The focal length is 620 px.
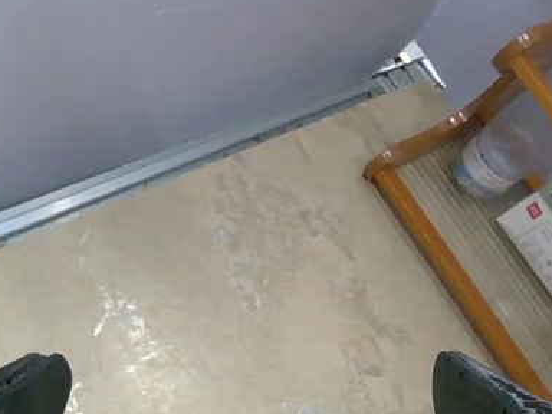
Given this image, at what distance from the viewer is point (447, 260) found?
52.3 centimetres

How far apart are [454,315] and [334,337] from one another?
0.12m

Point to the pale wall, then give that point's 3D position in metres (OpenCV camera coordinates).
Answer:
[19, 40], at (-0.128, -0.082, 0.316)

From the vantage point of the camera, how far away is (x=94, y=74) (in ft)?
1.25

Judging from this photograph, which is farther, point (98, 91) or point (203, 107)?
point (203, 107)

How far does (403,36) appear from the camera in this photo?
2.189ft

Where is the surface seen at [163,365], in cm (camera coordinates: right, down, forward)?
(-7.5, 10.5, 40.3)

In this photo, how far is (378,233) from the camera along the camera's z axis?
537 mm

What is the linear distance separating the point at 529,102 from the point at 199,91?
0.31 m

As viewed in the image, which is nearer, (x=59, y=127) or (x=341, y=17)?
(x=59, y=127)

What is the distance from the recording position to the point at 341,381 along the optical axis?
452 millimetres

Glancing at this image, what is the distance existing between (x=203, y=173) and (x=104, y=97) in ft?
0.35

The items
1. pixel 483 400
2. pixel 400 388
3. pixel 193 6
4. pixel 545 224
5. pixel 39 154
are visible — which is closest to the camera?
pixel 483 400

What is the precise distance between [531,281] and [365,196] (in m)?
0.18

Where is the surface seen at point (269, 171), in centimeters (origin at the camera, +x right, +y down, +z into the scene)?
(-0.5, -2.8, 52.0)

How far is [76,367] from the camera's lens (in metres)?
0.38

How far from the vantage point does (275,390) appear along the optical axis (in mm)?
428

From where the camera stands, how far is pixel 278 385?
0.43 meters
